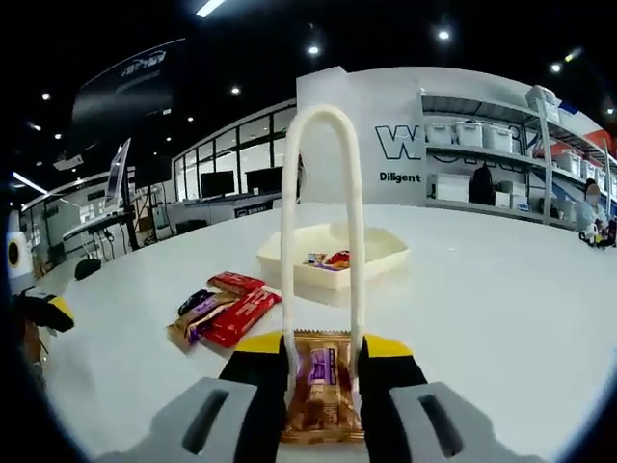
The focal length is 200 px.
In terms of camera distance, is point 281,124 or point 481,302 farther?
point 281,124

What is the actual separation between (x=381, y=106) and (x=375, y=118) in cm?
18.7

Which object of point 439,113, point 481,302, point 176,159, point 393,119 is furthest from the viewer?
point 176,159

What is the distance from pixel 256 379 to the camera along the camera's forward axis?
6.1cm

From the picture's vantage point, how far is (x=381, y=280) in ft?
0.785

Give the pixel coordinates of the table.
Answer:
(501, 299)

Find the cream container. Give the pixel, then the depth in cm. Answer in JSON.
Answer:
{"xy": [333, 258], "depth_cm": 26.7}

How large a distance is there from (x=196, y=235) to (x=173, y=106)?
393.9 centimetres

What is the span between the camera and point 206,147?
4048mm

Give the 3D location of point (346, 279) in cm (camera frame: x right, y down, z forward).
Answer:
(2.7, 3.7, 20.5)

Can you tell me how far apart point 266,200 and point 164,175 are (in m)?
1.379

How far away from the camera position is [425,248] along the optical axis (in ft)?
1.113

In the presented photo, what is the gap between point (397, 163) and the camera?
88.60 inches

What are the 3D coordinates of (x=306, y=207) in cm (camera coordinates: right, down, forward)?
(-6.4, -15.8, 90.6)

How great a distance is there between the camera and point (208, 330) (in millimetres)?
139

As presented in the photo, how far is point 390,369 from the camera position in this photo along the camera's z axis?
0.068 meters

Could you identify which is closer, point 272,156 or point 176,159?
point 272,156

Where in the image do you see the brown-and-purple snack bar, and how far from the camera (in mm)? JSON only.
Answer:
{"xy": [322, 395], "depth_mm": 82}

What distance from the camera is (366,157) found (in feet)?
7.790

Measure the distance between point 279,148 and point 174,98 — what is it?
228.6cm
